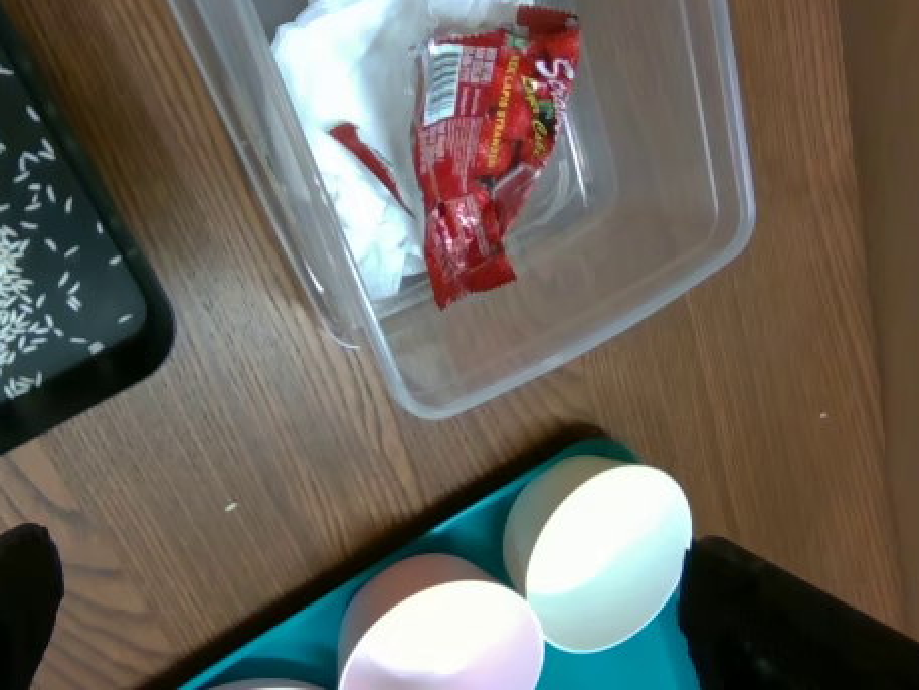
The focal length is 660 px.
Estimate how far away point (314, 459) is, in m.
0.353
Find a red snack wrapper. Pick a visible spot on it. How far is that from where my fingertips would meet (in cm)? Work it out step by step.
Where the fingertips would meet: pixel (365, 561), depth ≈ 9.5 cm
Red snack wrapper: pixel (497, 75), depth ≈ 27.1 cm
Ahead = object depth − fingertip depth = 27.1 − 9.5 = 17.6 cm
Right of the fingertips ≈ 5.3 cm
Down from the fingertips ≈ -14.0 cm
Total distance = √(ahead² + right² + down²) = √(17.6² + 5.3² + (-14.0)²) = 23.1 cm
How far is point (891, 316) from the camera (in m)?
0.478
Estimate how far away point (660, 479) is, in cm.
37.7
